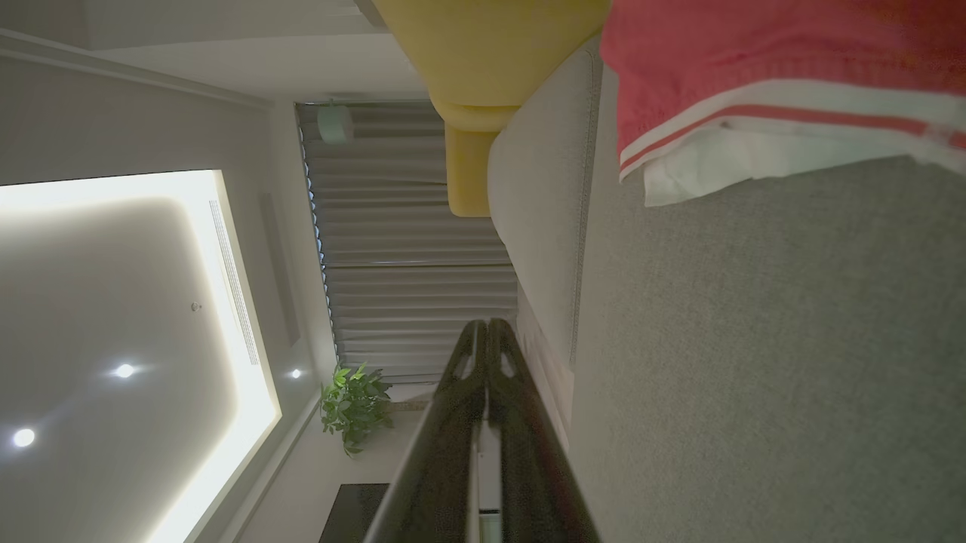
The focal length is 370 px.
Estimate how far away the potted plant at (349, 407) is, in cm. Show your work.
True size ≈ 71.6 cm
Opposite edges: (323, 429), (383, 380)
Apparent size = √((383 - 323)² + (429 - 380)²) = 77 px
Distance = focal length · true size / apparent size = 370 · 71.6 / 77 = 344.1 cm
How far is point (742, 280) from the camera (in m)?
0.162
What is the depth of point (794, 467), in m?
0.138
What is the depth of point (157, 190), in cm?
229.2
